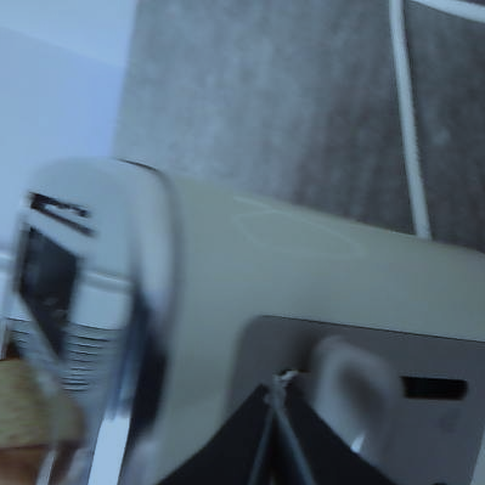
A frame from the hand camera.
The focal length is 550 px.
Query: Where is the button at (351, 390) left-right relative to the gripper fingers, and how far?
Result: Something like 1.8 centimeters right.
